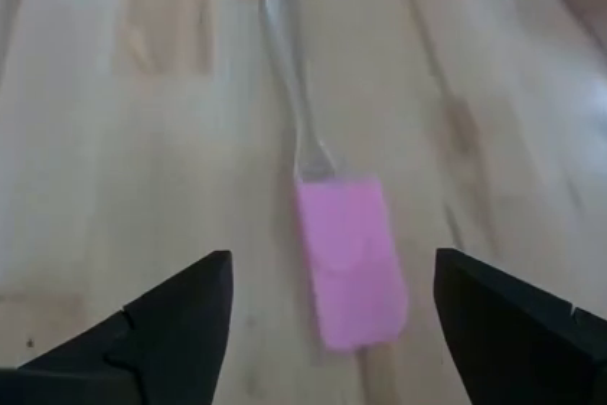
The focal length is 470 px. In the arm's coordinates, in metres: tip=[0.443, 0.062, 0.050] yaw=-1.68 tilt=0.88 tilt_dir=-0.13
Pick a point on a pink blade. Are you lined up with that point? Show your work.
Pink blade: at (355, 271)
Where the gripper would land, going straight down: (328, 332)
Gap right in the picture ≈ 0.010 m
Gap up in the picture ≈ 0.020 m
Picture right, in the arm's axes = (cos(yaw), sin(yaw)) = (cos(-1.68), sin(-1.68)) = (-0.109, -0.994)
Picture up, in the arm's axes = (-sin(yaw), cos(yaw)) = (0.994, -0.109)
Move = gap right × picture right + gap up × picture up = 0.010 × (-0.109, -0.994) + 0.020 × (0.994, -0.109) = (0.019, -0.012) m
Goal = tip + move = (0.443, 0.062) + (0.019, -0.012) = (0.462, 0.050) m
Distance to move = √(0.019² + (-0.012)²) = 0.022 m
Lined up (within 0.02 m)? 0.022 ≥ 0.02, so no
